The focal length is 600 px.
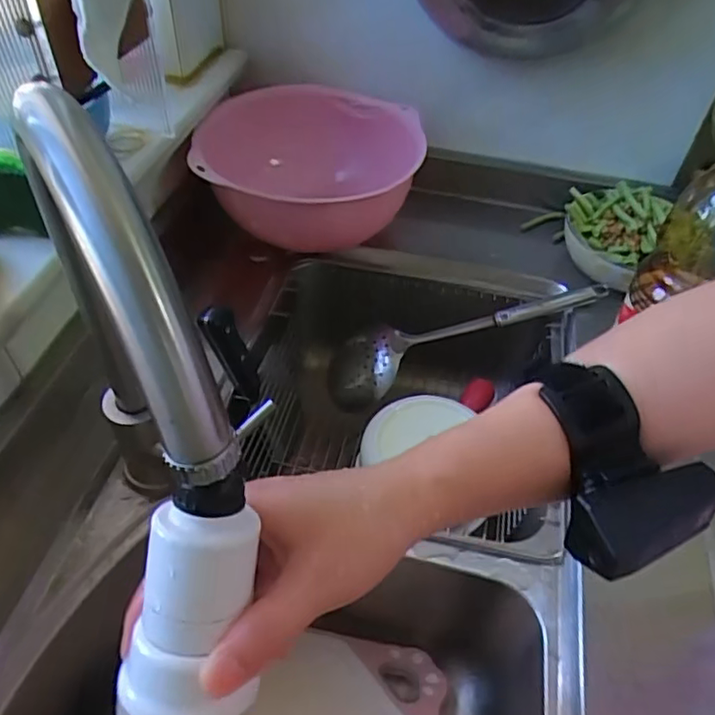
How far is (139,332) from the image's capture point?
18.9 cm

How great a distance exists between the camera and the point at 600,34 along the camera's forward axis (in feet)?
1.94

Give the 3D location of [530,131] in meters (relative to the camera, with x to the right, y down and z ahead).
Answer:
(0.203, -0.266, 0.708)

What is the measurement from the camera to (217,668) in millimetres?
212

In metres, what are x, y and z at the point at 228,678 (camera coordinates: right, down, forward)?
(-0.045, 0.113, 0.213)

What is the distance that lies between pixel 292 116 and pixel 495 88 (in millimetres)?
230

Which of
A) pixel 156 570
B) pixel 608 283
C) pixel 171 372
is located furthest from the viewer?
pixel 608 283

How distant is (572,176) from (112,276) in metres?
0.69

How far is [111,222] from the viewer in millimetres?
189

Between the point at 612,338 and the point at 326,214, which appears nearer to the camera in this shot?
the point at 612,338

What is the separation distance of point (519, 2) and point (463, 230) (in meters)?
0.28

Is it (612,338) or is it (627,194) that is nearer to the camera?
(612,338)

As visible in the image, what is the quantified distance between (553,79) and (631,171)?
0.15 m

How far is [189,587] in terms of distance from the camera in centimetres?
21.2

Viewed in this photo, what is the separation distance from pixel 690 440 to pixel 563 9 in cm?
45.9

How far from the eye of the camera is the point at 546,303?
0.66m

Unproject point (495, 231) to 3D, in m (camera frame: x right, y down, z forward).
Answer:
(0.179, -0.164, 0.782)

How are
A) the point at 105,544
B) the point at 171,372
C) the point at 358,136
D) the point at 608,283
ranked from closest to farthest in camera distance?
the point at 171,372, the point at 105,544, the point at 608,283, the point at 358,136

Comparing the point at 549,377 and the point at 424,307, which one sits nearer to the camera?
the point at 549,377

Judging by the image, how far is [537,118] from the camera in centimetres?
69.1

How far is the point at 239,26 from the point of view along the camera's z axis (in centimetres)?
68.3

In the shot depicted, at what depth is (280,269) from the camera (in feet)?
2.32

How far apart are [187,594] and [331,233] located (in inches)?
18.79
